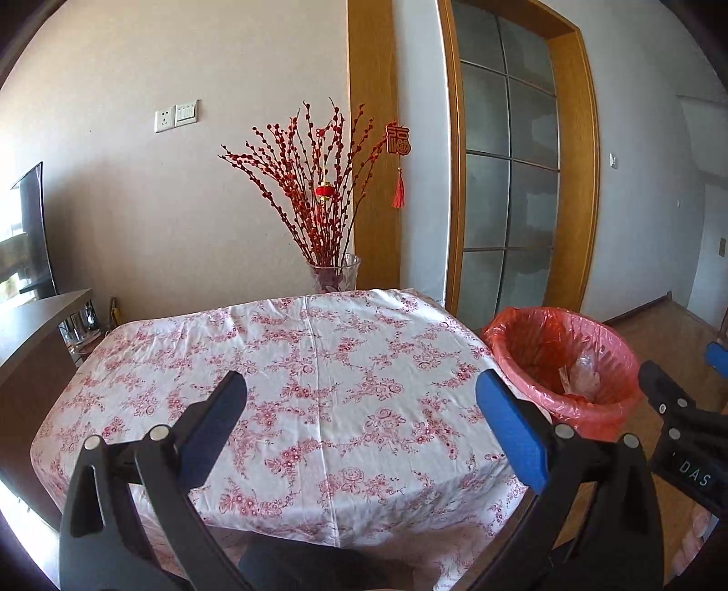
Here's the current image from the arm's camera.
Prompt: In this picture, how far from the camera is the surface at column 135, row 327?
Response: 0.429 m

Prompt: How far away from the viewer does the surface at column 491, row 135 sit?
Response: 1.147 m

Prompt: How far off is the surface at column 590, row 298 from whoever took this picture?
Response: 1.367 m

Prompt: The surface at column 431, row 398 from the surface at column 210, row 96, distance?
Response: 1.020 m

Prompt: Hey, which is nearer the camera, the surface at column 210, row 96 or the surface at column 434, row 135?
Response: The surface at column 210, row 96

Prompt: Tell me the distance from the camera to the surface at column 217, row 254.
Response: 0.854 m

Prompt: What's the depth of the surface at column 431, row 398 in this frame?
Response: 0.302 m

